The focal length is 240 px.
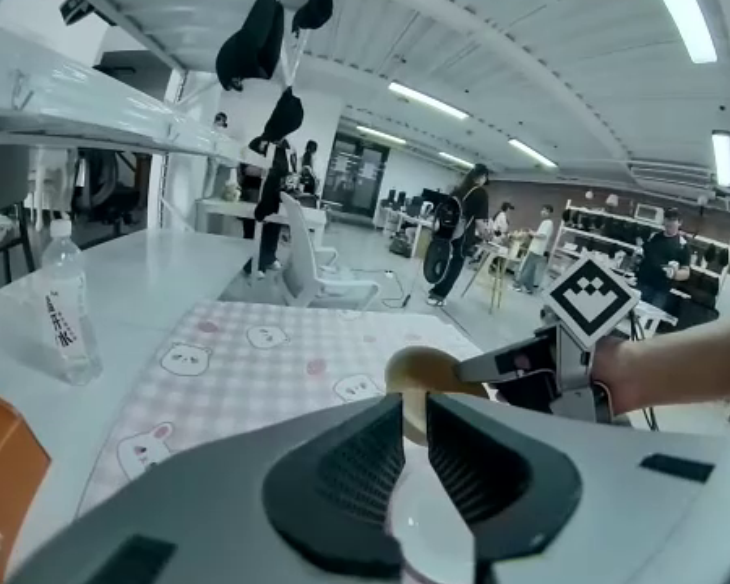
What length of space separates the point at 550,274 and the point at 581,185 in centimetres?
186.8

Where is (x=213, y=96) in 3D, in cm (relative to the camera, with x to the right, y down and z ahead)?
(-89.2, -104.2, 104.4)

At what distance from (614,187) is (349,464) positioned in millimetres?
5319

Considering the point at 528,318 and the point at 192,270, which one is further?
the point at 528,318

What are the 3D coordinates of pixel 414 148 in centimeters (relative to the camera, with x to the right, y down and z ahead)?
(97.8, -307.1, 462.3)

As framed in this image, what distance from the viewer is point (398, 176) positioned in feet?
15.783

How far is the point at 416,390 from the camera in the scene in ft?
0.858

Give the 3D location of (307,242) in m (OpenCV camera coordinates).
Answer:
(-0.240, -0.200, 0.999)

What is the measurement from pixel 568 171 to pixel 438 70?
3.256m

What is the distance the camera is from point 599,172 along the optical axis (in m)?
2.900

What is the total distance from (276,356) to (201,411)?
0.165 metres

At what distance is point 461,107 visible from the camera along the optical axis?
10.493ft

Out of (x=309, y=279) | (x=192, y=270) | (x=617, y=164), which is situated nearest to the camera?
(x=192, y=270)

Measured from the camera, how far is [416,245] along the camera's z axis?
458.6 centimetres

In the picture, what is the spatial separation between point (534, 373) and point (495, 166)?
587.1 cm

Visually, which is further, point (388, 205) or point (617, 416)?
point (388, 205)

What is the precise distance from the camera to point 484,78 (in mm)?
2190

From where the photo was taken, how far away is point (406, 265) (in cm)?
398.7

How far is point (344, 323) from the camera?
1.961ft

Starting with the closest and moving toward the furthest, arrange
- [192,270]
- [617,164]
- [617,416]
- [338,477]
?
[338,477] < [617,416] < [192,270] < [617,164]

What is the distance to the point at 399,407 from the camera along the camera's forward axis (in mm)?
103

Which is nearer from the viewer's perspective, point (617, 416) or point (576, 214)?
point (617, 416)

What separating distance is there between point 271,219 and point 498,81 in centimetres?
319.3
